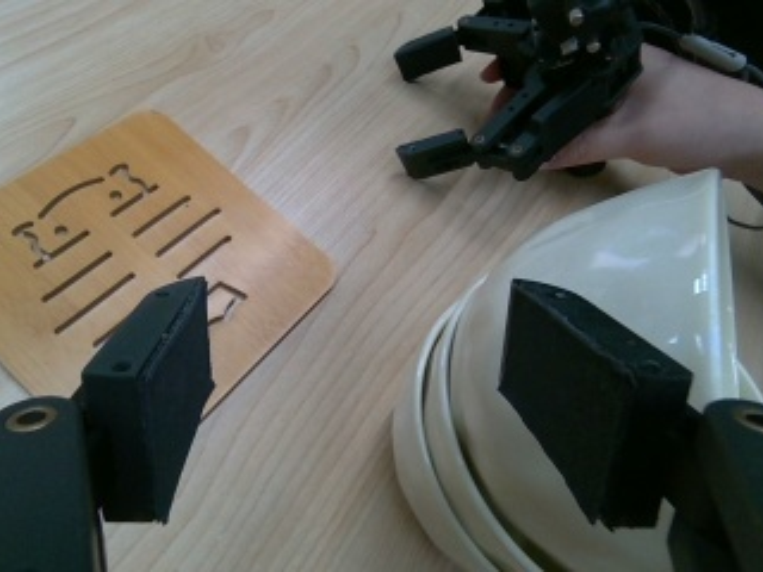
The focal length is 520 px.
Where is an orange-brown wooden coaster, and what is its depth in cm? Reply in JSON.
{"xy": [132, 218], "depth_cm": 24.6}
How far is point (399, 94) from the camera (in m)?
0.35
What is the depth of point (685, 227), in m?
0.11
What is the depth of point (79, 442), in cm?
6.4
